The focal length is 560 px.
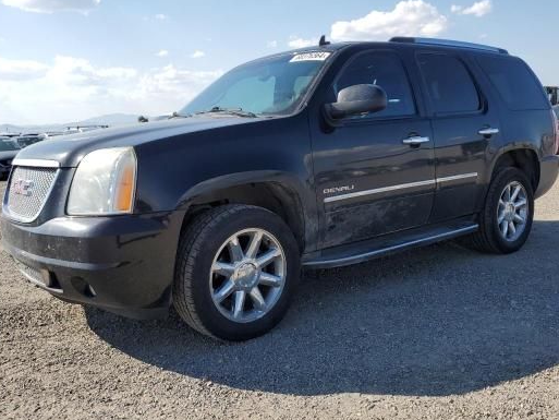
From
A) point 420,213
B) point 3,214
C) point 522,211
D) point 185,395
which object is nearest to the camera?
point 185,395

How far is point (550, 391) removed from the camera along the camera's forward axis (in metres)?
2.74

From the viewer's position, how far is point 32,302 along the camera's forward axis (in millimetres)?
4279

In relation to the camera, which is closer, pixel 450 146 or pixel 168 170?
pixel 168 170

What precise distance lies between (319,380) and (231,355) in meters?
0.60

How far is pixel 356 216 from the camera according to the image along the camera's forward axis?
4.04m

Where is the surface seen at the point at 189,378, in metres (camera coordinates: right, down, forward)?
(-0.49, 0.92, 3.03)

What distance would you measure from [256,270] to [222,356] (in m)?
0.56

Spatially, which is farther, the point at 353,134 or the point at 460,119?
the point at 460,119

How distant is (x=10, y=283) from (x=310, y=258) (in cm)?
275

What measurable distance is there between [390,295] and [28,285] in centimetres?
302

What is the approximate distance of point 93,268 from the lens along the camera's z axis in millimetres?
2967

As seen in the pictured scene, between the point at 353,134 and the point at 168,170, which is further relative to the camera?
the point at 353,134

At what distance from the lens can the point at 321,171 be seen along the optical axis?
149 inches

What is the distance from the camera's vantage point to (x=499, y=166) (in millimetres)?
5377

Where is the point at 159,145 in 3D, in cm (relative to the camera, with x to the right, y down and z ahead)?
(-68, -36, 316)

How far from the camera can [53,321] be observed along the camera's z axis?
390 cm

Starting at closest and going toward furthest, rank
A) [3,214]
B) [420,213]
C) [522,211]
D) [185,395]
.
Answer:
[185,395], [3,214], [420,213], [522,211]

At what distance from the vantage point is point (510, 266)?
4.99 metres

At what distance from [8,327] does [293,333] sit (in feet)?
6.42

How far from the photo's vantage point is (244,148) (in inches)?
136

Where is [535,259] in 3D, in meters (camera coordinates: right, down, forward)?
(2.41, 0.46, 5.24)

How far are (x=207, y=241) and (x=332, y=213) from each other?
1.05m
